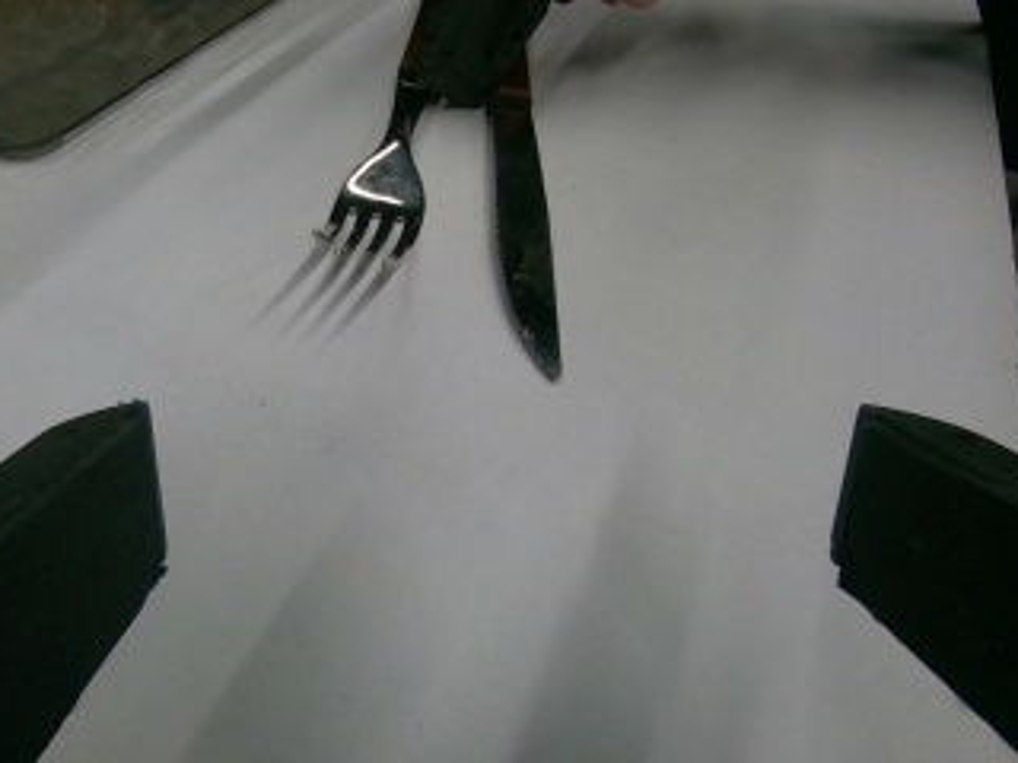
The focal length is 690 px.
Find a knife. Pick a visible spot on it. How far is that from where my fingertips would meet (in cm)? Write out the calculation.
Where the fingertips would meet: pixel (498, 421), depth ≈ 11.2 cm
Knife: pixel (523, 198), depth ≈ 19.3 cm
Ahead = object depth − fingertip depth = 19.3 − 11.2 = 8.1 cm
Right of the fingertips ≈ 1.5 cm
Down from the fingertips ≈ -5.8 cm
Total distance = √(ahead² + right² + down²) = √(8.1² + 1.5² + (-5.8)²) = 10.1 cm
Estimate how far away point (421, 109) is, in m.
0.21
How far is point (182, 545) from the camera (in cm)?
12.4
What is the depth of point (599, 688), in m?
0.12
